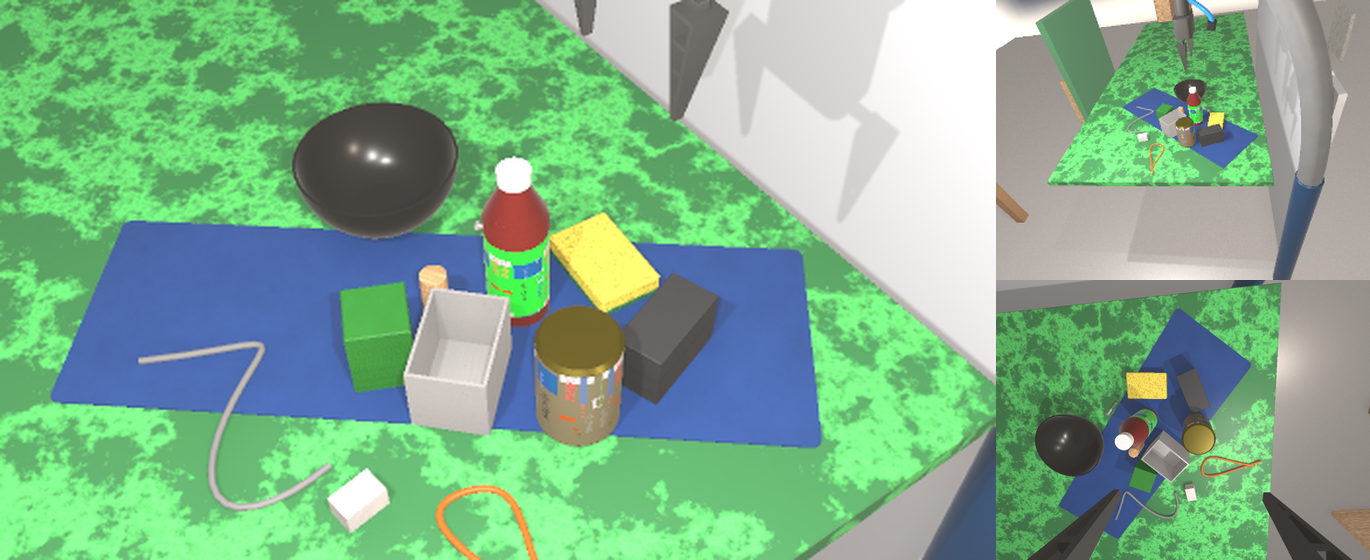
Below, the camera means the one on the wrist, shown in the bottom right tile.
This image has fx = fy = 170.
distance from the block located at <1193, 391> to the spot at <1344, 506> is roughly 78 inches
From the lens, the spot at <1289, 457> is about 55 inches away.
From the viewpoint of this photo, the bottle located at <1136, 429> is 13 inches away.
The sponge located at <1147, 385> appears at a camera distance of 17 inches.
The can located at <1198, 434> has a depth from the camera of 14 inches.
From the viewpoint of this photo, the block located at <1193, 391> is 15 inches away.
